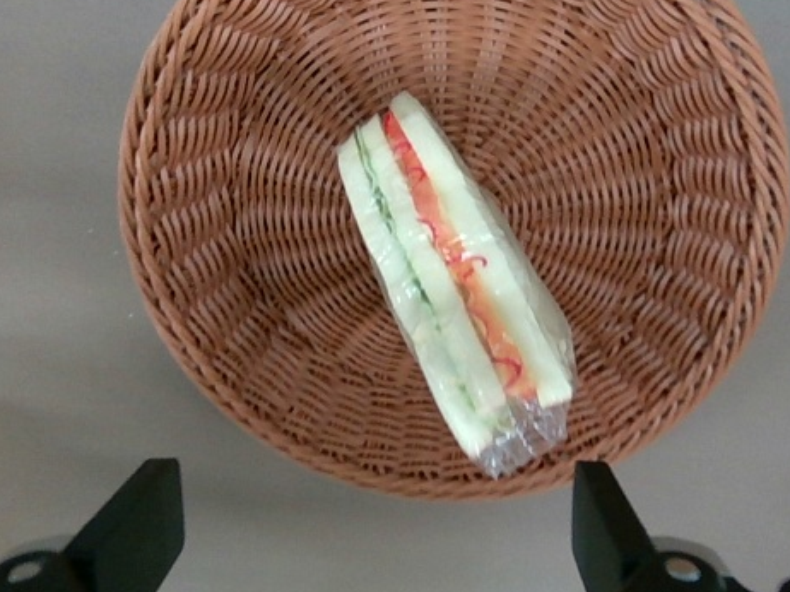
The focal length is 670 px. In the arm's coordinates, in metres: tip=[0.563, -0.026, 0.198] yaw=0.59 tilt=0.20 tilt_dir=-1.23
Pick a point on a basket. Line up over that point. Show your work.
Basket: at (224, 94)
Spot straight below the gripper: (413, 293)
Offset right in the image ≈ -0.089 m
Offset up in the image ≈ 0.070 m
Image right, in the arm's axes = (cos(yaw), sin(yaw)) = (cos(0.59), sin(0.59)) = (0.831, 0.556)
Image up, in the arm's axes = (-sin(yaw), cos(yaw)) = (-0.556, 0.831)
Move = offset right · image right + offset up · image up = -0.089 · (0.831, 0.556) + 0.070 · (-0.556, 0.831) = (-0.113, 0.009) m
Goal = tip + move = (0.563, -0.026) + (-0.113, 0.009) = (0.450, -0.017) m
Length of the move = √((-0.113)² + 0.009²) = 0.113 m
Lined up before moving (within 0.02 m)? 0.113 ≥ 0.02, so no
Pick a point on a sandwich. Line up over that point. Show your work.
Sandwich: at (453, 290)
Spot straight below the gripper: (413, 293)
Offset right in the image ≈ 0.016 m
Offset up in the image ≈ 0.004 m
Image right, in the arm's axes = (cos(yaw), sin(yaw)) = (cos(0.59), sin(0.59)) = (0.831, 0.556)
Image up, in the arm's axes = (-sin(yaw), cos(yaw)) = (-0.556, 0.831)
Move = offset right · image right + offset up · image up = 0.016 · (0.831, 0.556) + 0.004 · (-0.556, 0.831) = (0.011, 0.012) m
Goal = tip + move = (0.563, -0.026) + (0.011, 0.012) = (0.574, -0.014) m
Length of the move = √(0.011² + 0.012²) = 0.016 m
Lined up before moving (within 0.02 m)? 0.016 < 0.02, so yes
